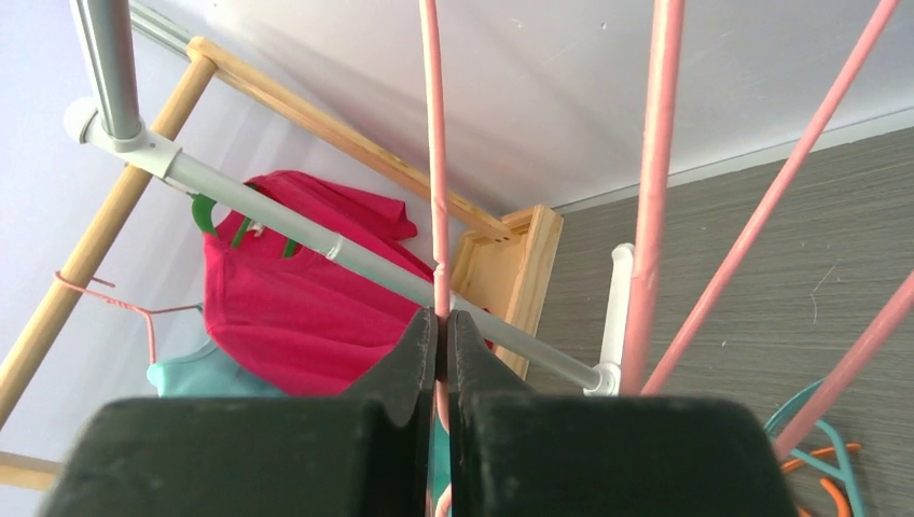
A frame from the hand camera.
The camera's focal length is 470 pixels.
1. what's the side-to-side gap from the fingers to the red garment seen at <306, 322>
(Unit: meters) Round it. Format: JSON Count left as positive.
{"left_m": 0.16}
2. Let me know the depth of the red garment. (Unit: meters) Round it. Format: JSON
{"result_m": 0.53}
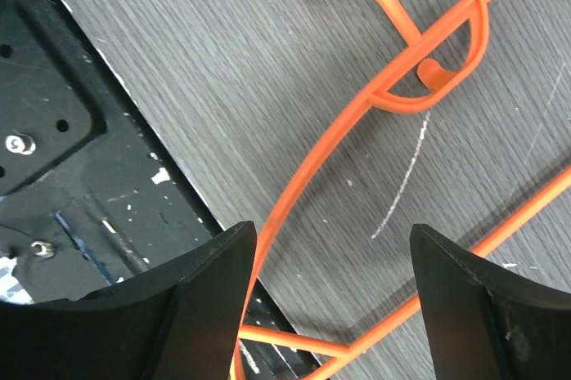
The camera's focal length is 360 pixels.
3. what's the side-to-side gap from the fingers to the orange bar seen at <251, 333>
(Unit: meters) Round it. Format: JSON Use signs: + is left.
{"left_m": 0.04}
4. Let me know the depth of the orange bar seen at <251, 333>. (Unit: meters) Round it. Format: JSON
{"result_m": 0.18}
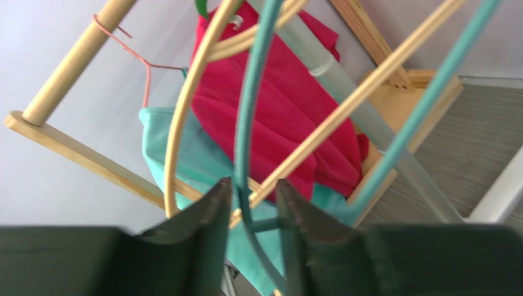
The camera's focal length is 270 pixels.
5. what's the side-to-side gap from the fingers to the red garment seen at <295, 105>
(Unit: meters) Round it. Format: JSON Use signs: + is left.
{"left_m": -0.07}
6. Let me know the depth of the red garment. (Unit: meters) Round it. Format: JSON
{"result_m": 0.47}
